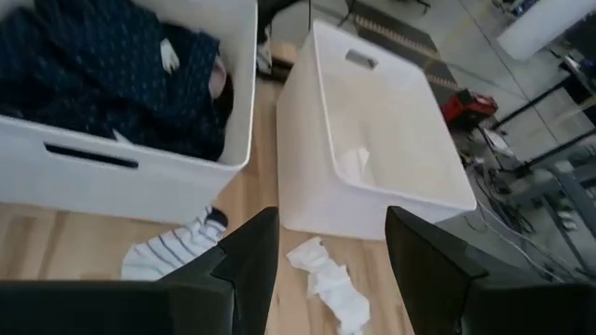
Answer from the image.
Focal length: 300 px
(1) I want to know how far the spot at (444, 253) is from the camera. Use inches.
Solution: 2.7 inches
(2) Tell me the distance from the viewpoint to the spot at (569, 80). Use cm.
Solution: 271.8 centimeters
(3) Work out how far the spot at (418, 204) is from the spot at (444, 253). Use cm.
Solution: 42.0 centimeters
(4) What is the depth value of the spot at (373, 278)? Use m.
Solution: 0.599 meters
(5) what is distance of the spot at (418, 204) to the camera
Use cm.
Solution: 46.2 centimeters
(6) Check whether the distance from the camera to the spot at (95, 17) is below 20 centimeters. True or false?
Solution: false
